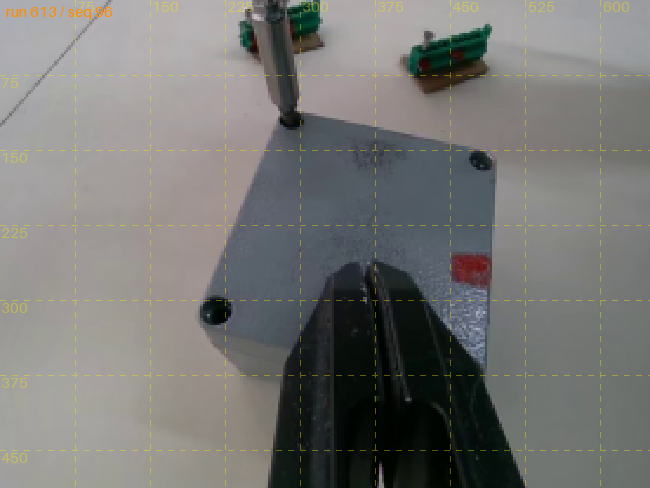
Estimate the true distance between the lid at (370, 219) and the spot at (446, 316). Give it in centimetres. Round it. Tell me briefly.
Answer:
Just about 3 cm.
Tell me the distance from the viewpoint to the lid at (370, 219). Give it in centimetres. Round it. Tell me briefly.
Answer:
Looks like 11 cm.
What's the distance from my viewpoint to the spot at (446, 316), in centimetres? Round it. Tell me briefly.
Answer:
10 cm.
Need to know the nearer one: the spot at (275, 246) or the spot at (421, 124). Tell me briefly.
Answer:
The spot at (275, 246), it seems.
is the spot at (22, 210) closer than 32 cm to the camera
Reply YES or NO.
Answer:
YES.
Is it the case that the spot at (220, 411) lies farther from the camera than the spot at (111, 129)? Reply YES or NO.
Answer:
NO.
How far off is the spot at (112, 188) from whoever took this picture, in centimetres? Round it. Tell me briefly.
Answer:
18 cm.
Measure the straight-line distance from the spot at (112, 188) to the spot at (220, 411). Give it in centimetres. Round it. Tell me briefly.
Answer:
11 cm or so.
